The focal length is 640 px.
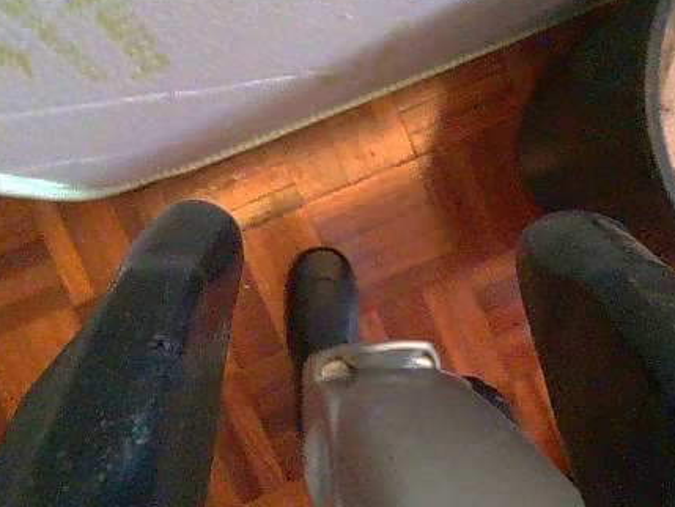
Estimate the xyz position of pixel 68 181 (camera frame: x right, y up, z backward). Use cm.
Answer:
(-19.3, 5.2, -45.2)

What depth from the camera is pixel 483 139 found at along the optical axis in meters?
0.63

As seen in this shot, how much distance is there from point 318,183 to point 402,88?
12.4 centimetres

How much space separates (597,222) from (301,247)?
53.9 cm

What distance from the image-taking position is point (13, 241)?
1.965 ft

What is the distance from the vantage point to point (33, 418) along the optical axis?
0.06m

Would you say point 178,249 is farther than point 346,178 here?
No

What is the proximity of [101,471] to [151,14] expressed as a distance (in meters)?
0.19

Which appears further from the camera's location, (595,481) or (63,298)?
(63,298)

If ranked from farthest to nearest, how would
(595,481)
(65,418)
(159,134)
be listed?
(159,134) > (595,481) > (65,418)

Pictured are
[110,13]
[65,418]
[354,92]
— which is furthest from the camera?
[354,92]

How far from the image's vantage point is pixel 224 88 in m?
0.35

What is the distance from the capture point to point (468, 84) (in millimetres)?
627

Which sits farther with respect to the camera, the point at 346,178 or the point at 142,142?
the point at 346,178

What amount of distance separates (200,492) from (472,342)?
1.958ft

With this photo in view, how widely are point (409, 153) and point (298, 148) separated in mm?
110

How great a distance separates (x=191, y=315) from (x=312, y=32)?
0.861ft

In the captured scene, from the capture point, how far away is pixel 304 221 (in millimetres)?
625

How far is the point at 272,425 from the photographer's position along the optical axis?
64.3 cm

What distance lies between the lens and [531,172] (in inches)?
24.16

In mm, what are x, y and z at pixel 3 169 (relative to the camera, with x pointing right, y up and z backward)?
(-184, 47, -347)

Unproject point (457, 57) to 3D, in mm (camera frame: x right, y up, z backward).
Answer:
(110, 184, -586)

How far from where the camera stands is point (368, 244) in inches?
25.05
